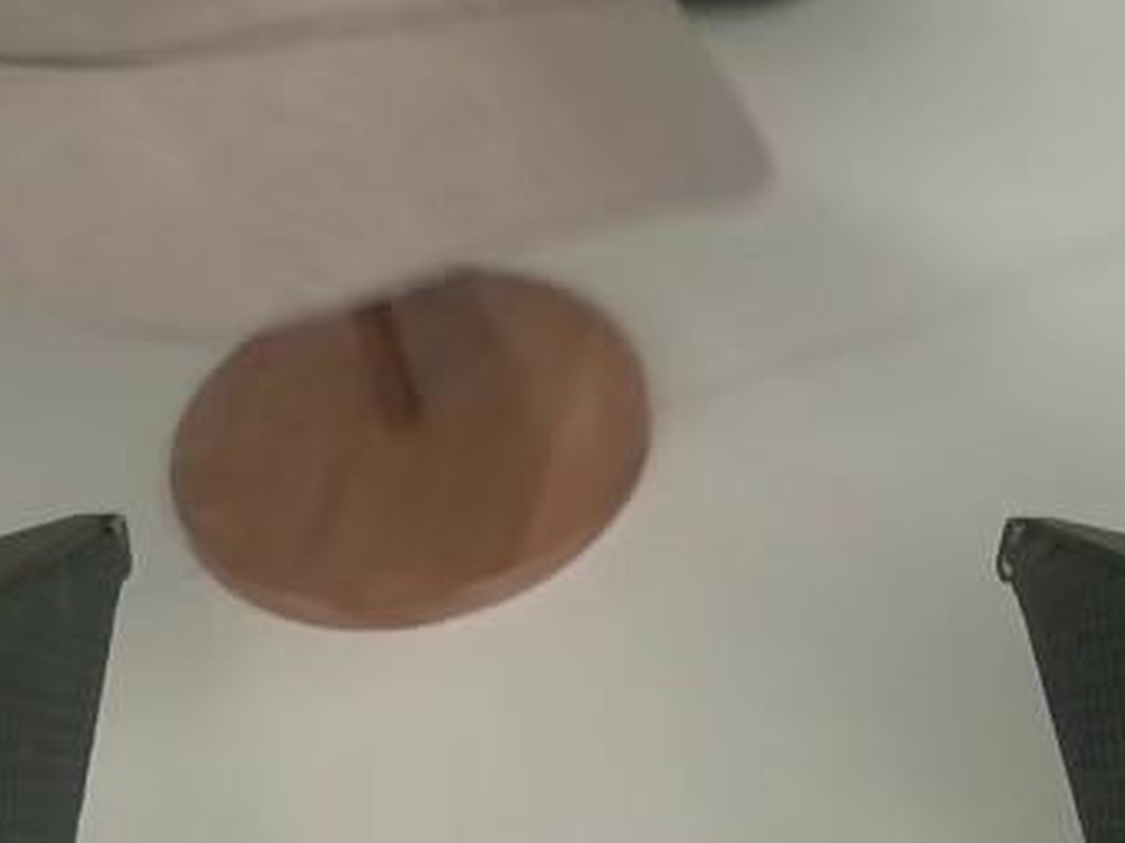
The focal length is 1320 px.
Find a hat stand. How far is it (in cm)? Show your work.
Pixel: (389, 466)
Opposite edges: (187, 527), (645, 390)
Apparent size = √((645 - 187)² + (527 - 390)²) = 478 px
Real size ≈ 13.8 cm
Distance = focal length · real size / apparent size = 1320 · 13.8 / 478 = 38.1 cm
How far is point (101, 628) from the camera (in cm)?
9.8
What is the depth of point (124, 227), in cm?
24.6
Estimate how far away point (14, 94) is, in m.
0.25
